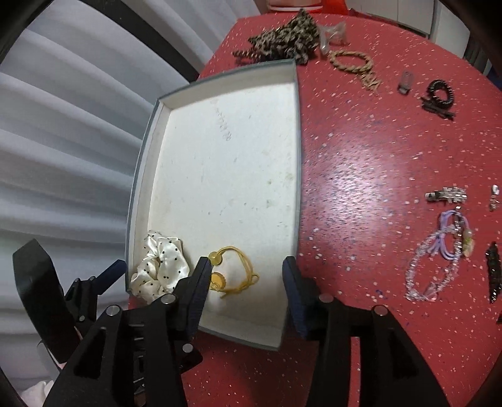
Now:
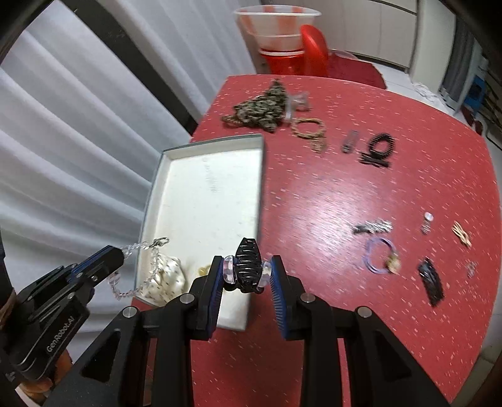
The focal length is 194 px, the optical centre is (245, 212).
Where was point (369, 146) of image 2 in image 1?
[428, 92]
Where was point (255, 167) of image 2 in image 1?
[287, 104]
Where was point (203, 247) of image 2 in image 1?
[216, 220]
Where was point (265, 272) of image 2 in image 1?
moved
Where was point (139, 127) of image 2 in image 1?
[133, 83]
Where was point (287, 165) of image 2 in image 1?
[332, 103]
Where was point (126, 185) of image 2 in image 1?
[121, 150]
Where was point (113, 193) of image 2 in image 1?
[106, 162]
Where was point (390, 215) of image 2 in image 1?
[462, 181]
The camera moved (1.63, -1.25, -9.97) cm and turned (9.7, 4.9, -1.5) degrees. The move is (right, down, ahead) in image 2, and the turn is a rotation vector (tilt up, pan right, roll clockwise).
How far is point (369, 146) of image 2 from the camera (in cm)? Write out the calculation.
Match in image 1: (428, 92)
Lens distortion: too large to triangulate
Depth by eye ≈ 26.0 cm
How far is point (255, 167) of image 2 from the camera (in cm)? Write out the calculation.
Match in image 1: (287, 104)
Lens distortion: too large to triangulate
Depth by eye ≈ 31.4 cm
